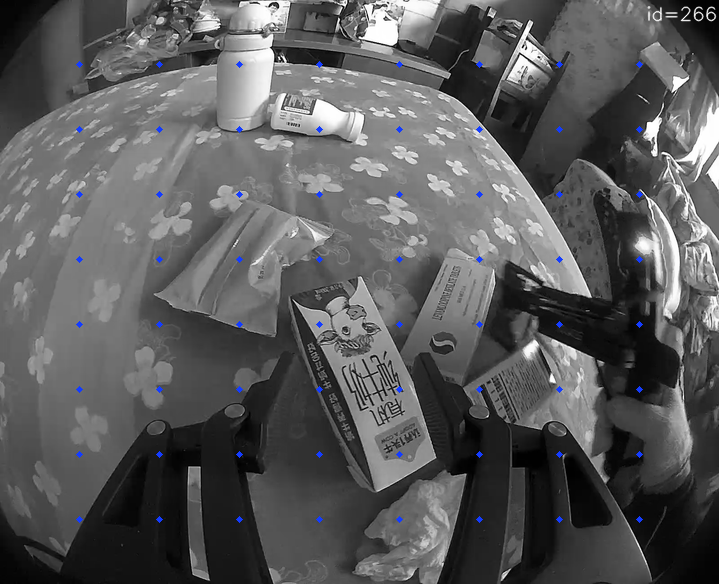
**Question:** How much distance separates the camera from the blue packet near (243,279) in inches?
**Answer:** 6.3 inches

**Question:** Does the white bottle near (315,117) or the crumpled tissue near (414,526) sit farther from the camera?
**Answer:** the white bottle

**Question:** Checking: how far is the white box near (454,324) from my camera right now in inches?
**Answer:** 7.4 inches

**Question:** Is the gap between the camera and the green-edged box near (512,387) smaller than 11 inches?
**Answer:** yes

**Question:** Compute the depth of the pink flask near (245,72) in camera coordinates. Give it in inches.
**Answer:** 8.4 inches

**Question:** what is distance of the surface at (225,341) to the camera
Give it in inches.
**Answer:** 6.6 inches

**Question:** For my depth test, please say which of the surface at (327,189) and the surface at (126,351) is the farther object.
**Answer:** the surface at (327,189)

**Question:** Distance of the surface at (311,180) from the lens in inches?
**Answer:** 10.2 inches

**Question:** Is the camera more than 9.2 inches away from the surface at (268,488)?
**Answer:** no

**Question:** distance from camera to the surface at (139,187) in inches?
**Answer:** 8.2 inches

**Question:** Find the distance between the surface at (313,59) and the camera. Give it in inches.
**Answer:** 39.3 inches

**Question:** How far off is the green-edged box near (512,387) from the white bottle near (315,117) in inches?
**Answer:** 13.0 inches

